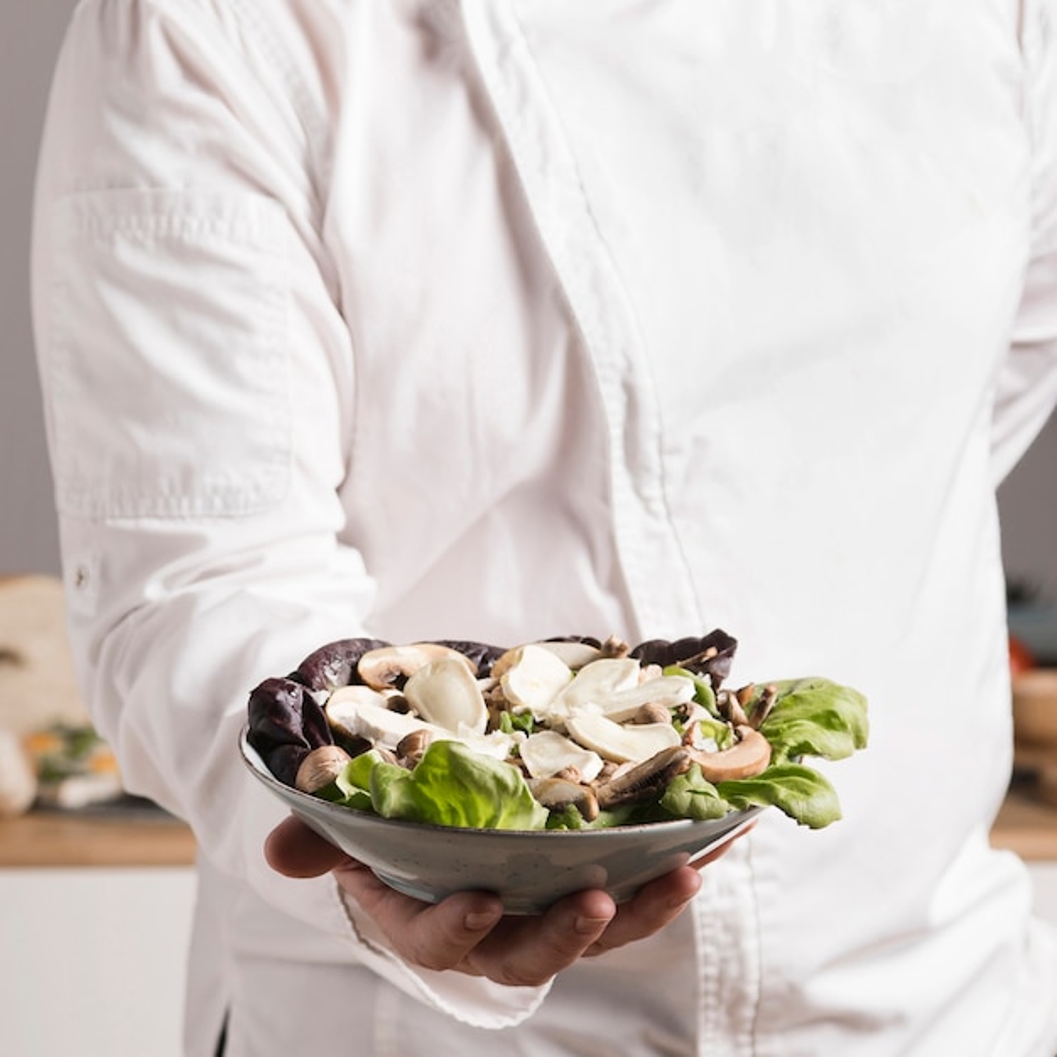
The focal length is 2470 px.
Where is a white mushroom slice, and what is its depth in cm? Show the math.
Location: (375, 721)
Edge pixels: (325, 710), (449, 737)
Span in the image = √((449 − 325)² + (737 − 710)²) = 127 px
True span ≈ 5.1 cm
Depth = focal length × true span / span in the image = 2470 × 5.1 / 127 = 99.2 cm
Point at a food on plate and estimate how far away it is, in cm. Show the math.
Location: (551, 731)
Edge pixels: (247, 726), (865, 742)
Span in the image = √((865 − 247)² + (742 − 726)²) = 618 px
True span ≈ 24.5 cm
Depth = focal length × true span / span in the image = 2470 × 24.5 / 618 = 97.9 cm
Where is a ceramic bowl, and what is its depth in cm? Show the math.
Location: (504, 853)
Edge pixels: (250, 772), (742, 828)
Span in the image = √((742 − 250)² + (828 − 772)²) = 495 px
True span ≈ 18.4 cm
Depth = focal length × true span / span in the image = 2470 × 18.4 / 495 = 91.8 cm
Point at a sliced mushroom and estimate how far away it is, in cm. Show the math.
Location: (404, 662)
Edge pixels: (357, 671), (465, 654)
Span in the image = √((465 − 357)² + (671 − 654)²) = 109 px
True span ≈ 4.6 cm
Depth = focal length × true span / span in the image = 2470 × 4.6 / 109 = 104.2 cm
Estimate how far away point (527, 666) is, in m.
1.024
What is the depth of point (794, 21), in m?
1.341
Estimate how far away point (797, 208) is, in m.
1.312
